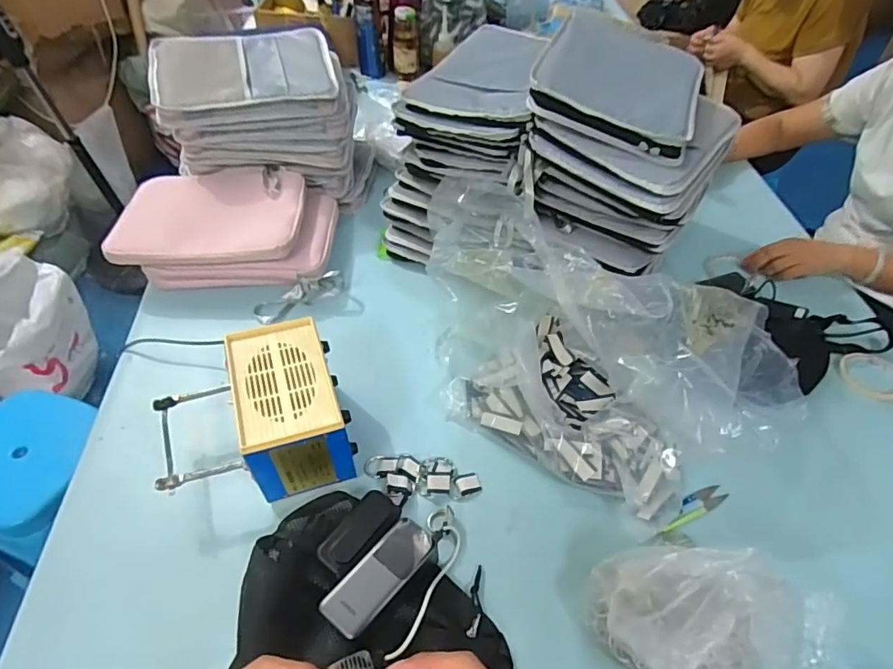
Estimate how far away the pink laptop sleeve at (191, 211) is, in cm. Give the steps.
Edge pixels: (115, 223), (302, 215)
Physical size ≈ 30.5 cm
Size in pixels = sqrt((302 - 115)^2 + (223 - 215)^2) = 187 px
Focal length ≈ 520 px
Distance = focal length * physical size / size in pixels = 520 * 30.5 / 187 = 84.8 cm
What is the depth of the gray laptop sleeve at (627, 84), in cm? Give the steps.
Edge pixels: (533, 68), (693, 135)
Physical size ≈ 24.5 cm
Size in pixels = sqrt((693 - 533)^2 + (135 - 68)^2) = 173 px
Distance = focal length * physical size / size in pixels = 520 * 24.5 / 173 = 73.6 cm
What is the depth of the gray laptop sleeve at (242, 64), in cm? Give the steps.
Edge pixels: (147, 77), (334, 64)
Physical size ≈ 32.5 cm
Size in pixels = sqrt((334 - 147)^2 + (77 - 64)^2) = 187 px
Distance = focal length * physical size / size in pixels = 520 * 32.5 / 187 = 90.4 cm
